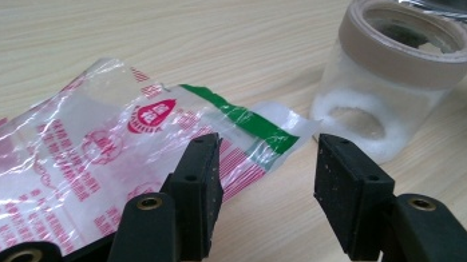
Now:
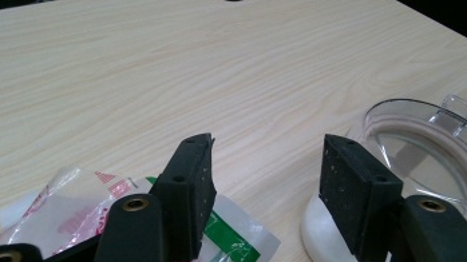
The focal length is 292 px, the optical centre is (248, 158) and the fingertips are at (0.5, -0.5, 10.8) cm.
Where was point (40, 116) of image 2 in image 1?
[70, 50]
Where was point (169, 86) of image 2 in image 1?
[196, 34]
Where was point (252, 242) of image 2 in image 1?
[289, 131]
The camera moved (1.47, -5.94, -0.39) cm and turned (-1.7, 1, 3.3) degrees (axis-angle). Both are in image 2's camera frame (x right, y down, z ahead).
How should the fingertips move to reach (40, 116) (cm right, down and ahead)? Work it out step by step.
Match in image 1: (70, 50)
Lens distortion: small
With the camera's turn undone = (70, 50) rotated by (1.7, -1, -3.3) degrees = (55, 50)
Shift in y = 50 - 116 = -66 px
Pixels from centre = 50 - 158 = -108 px
Depth = (focal length × move down - pixels from centre × move ahead) / shift = (292 × (-5.94) - (-108) × (-0.39)) / (-66) = (-1734.48 - 42.12) / (-66) = -1776.6 / (-66) = 26.9 cm
Right of the camera ≈ -19.5 cm
Down from the camera ≈ -3.8 cm
From the fingertips = (right, down, depth) - fingertips = (-19.5, -3.8, 26.9) - (0.5, -0.5, 10.8) = (-20.0, -3.3, 16.1) cm
Between the fingers? no
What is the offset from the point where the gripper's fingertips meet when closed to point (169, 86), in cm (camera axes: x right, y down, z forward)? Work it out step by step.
Match in image 1: (196, 34)
Lens distortion: small
With the camera's turn undone = (196, 34) rotated by (1.7, -1, -3.3) degrees = (183, 27)
Shift in y = 27 - 86 = -59 px
Pixels from centre = 27 - 158 = -131 px
Depth = (focal length × move down - pixels from centre × move ahead) / shift = (292 × (-5.94) - (-131) × (-0.39)) / (-59) = (-1734.48 - 51.09) / (-59) = -1785.57 / (-59) = 30.3 cm
Right of the camera = (x - centre x) × depth / focal length = (169 - 248) × 30.3 / 292 = -8.2 cm
Down from the camera = (y - centre y) × depth / focal length = (86 - 158) × 30.3 / 292 = -7.5 cm
From the fingertips = (right, down, depth) - fingertips = (-8.2, -7.5, 30.3) - (0.5, -0.5, 10.8) = (-8.7, -7.0, 19.5) cm
Between the fingers? no
